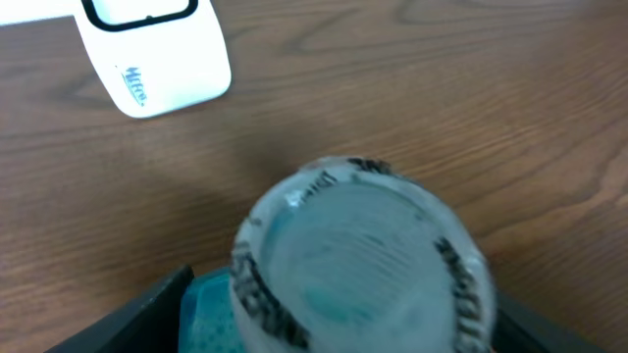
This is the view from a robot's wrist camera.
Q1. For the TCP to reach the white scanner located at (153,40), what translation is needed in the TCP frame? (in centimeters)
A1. 10.6 to the left / 6.5 up / 15.6 forward

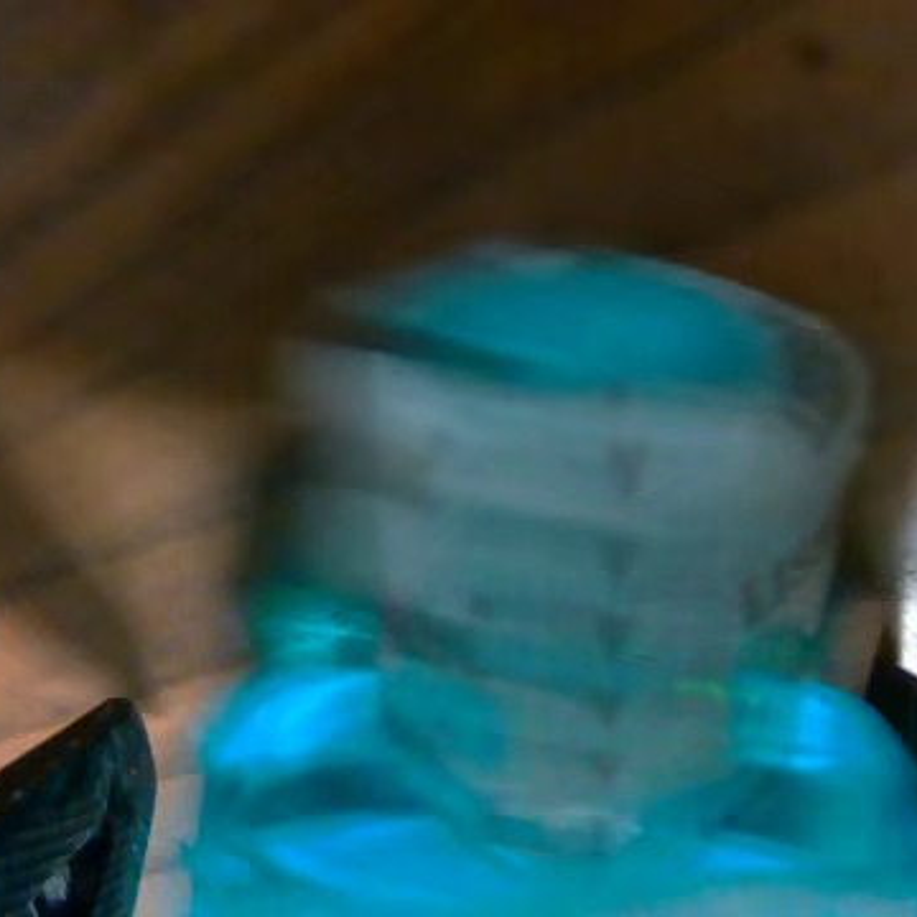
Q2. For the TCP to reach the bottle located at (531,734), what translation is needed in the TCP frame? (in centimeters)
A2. 0.5 to the right / 1.2 up / 1.0 back

